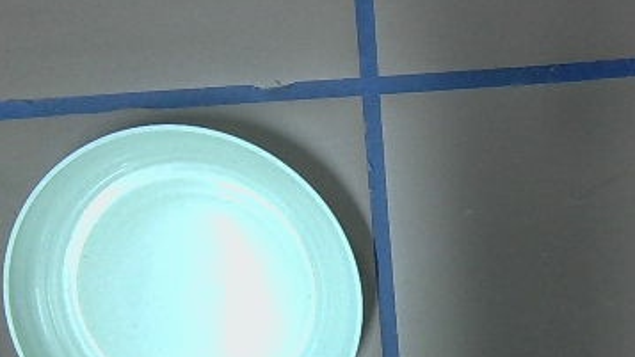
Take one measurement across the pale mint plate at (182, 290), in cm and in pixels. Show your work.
True size ≈ 19.7 cm
Opposite edges: (7, 320), (357, 268)
Size in pixels = √((357 - 7)² + (320 - 268)²) = 354 px
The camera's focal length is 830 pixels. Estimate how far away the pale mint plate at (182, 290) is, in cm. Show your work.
Distance from the camera = focal length · true size / size in pixels = 830 · 19.7 / 354 = 46.2 cm
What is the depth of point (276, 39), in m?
0.44
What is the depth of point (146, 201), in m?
0.46
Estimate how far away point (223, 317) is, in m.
0.48
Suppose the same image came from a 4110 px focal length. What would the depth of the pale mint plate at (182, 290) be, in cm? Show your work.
Distance from the camera = focal length · true size / size in pixels = 4110 · 19.7 / 354 = 228.7 cm
